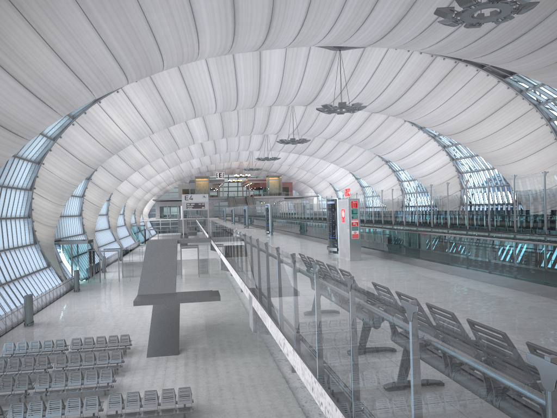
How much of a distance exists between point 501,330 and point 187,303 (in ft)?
99.4

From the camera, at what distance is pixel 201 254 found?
48022mm

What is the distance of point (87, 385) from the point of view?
60.6 ft

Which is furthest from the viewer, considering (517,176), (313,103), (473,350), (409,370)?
(313,103)

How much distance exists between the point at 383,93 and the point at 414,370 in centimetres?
4458

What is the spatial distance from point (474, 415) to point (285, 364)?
64.3 feet

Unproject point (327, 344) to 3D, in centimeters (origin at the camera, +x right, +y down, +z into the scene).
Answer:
(41, 113, 403)

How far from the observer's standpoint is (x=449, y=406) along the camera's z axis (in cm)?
213

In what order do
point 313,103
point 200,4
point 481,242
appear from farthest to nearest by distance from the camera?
1. point 313,103
2. point 200,4
3. point 481,242

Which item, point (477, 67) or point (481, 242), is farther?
point (477, 67)

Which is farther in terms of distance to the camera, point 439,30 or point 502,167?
point 502,167

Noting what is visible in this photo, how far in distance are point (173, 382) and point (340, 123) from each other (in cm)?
4816

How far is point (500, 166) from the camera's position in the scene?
168ft

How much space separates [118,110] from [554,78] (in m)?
32.2

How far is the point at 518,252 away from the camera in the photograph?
8.71 m

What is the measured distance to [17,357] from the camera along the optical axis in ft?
69.0

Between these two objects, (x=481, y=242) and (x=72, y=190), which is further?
(x=72, y=190)

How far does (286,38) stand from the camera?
28179 millimetres

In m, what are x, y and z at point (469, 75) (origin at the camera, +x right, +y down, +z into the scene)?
(16.61, -11.55, 41.90)

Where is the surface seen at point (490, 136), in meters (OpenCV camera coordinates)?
(21.01, -7.13, 47.72)

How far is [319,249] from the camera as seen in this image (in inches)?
720

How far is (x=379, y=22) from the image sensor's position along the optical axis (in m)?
27.4

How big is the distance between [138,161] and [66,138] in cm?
2158
